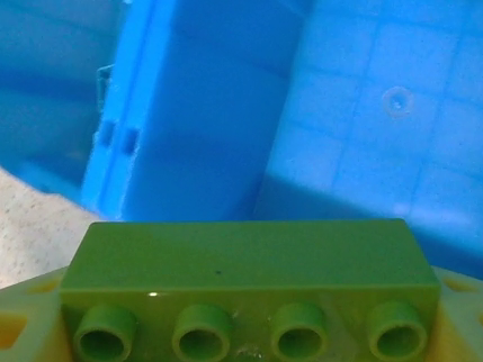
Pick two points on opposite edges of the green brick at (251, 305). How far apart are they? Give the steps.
True span ≈ 6.1 cm
Opposite edges: (62, 305), (436, 305)
Span in pixels = 436 - 62 = 374 px
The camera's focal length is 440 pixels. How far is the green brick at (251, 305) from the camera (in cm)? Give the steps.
Distance = focal length · true span / span in pixels = 440 · 6.1 / 374 = 7.2 cm
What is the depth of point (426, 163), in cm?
22.1
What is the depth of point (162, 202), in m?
0.195
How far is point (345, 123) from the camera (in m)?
0.244
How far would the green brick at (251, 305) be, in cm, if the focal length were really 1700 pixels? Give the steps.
Distance = focal length · true span / span in pixels = 1700 · 6.1 / 374 = 27.7 cm
